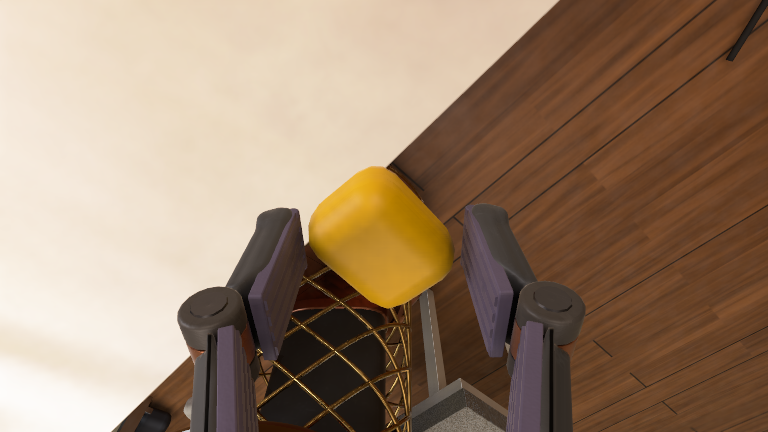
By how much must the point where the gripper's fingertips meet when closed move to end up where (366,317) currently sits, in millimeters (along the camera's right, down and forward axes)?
(-47, 262, 995)

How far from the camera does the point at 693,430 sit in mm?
1836

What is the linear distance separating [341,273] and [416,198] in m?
0.034

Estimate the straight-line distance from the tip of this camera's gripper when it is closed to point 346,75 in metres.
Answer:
0.222

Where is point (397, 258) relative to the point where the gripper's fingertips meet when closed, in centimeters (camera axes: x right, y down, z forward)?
(0.5, 0.0, -0.8)

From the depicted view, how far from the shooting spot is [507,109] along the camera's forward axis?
1.101 metres

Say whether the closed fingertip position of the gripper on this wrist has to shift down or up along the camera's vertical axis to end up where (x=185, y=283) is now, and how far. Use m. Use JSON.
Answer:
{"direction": "down", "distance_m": 0.056}

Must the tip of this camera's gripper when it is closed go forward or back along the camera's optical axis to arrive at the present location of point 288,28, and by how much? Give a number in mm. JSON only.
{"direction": "forward", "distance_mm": 167}

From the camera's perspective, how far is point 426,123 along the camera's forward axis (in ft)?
1.113

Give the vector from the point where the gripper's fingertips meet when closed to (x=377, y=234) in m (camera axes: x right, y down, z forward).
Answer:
(-0.001, -0.008, -0.012)

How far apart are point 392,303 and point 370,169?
0.148ft

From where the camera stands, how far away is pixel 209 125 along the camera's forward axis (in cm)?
34.1

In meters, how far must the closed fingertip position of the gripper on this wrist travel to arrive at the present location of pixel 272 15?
0.240

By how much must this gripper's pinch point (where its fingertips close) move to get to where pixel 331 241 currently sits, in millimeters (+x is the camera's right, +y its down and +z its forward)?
(-15, -6, -10)

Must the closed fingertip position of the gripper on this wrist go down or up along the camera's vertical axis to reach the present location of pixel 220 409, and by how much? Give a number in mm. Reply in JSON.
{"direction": "down", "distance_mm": 23}

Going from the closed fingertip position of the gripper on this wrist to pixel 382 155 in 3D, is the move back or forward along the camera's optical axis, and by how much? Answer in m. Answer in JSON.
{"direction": "forward", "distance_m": 0.218}

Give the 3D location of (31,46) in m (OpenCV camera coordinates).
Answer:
(-0.262, -0.126, 0.310)

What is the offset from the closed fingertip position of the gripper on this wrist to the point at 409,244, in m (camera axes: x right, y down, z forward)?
(0.008, -0.005, -0.010)

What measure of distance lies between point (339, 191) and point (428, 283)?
0.041m

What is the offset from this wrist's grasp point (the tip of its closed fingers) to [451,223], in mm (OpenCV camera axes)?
(209, 10, 1150)
